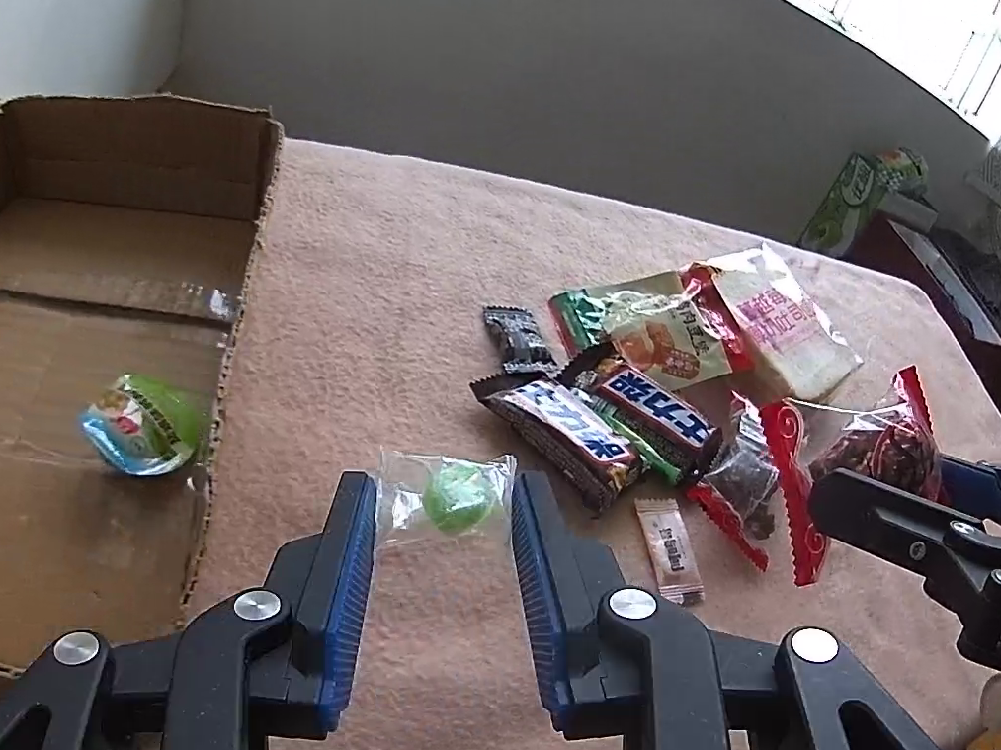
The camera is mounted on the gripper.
Need the farther of the small green candy and the cardboard box at (73, 244) from the camera. -> the cardboard box
Does a 2 in opening suffice to grasp the small green candy across its width? (yes/no) -> yes
Roughly how far is the small green candy at (458, 498) from the red-edged bag at (886, 441) in the actual scene? (in inches) Roughly is fine. -> 5 in
What depth does the camera see the red-edged bag at (886, 441) at? (in inches) Roughly is fine. -> 6 in
